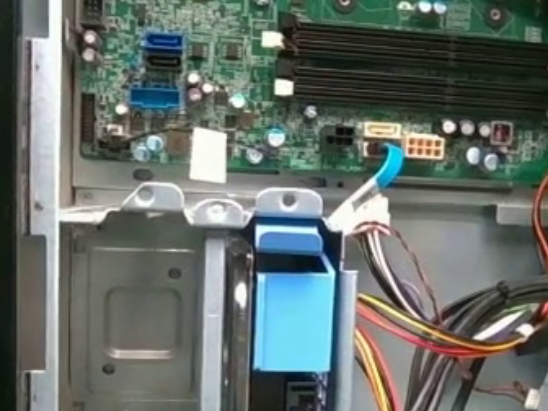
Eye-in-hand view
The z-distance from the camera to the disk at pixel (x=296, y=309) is 7 inches.
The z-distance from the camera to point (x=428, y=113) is 13 inches.
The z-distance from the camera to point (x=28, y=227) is 6 inches.
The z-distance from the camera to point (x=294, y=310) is 7 inches.
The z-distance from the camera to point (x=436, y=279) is 14 inches.
